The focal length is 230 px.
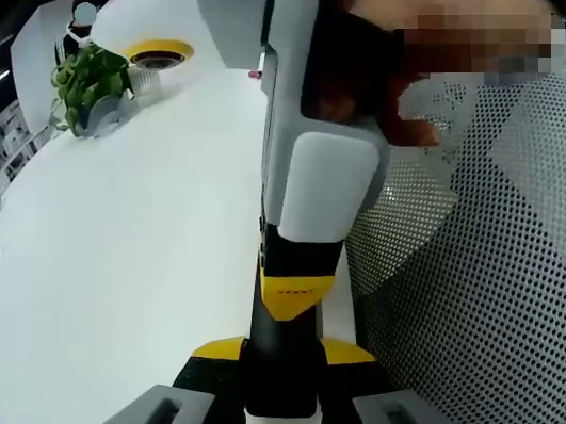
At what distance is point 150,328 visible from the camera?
0.123 metres

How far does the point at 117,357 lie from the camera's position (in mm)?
103

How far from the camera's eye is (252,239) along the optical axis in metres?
0.176

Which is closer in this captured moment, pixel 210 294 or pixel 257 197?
pixel 210 294

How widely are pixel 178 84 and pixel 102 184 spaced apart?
547mm

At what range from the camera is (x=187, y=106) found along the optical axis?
0.421 m

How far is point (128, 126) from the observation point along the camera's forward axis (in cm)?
38.9

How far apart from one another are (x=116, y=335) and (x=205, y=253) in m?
0.101

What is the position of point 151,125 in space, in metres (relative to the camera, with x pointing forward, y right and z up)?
(0.368, -0.258, 0.175)

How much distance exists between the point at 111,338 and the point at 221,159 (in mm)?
221

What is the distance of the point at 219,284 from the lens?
0.149m

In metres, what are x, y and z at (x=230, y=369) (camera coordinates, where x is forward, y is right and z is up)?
(0.071, -0.021, -0.061)

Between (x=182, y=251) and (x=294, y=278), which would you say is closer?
(x=294, y=278)

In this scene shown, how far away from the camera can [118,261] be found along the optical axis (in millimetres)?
160

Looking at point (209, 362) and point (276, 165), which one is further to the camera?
point (209, 362)

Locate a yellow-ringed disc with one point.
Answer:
(158, 56)

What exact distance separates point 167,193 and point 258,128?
0.163 metres

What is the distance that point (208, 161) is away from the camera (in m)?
0.257
